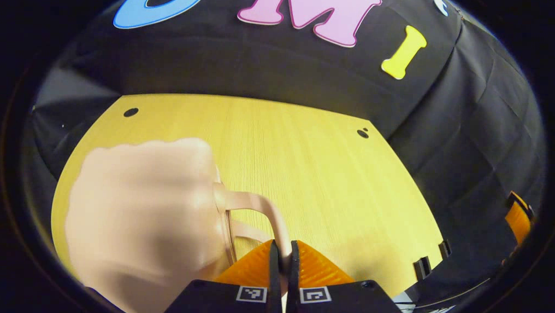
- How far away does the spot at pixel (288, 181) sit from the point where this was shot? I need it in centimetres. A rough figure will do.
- around 40 centimetres
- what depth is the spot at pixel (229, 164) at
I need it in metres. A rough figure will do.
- around 0.40 metres
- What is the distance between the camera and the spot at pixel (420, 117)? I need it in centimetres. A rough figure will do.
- around 67 centimetres
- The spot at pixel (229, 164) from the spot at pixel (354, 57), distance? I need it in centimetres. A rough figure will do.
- around 55 centimetres
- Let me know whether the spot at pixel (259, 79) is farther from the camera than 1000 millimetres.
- no
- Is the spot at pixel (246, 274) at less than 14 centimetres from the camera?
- yes
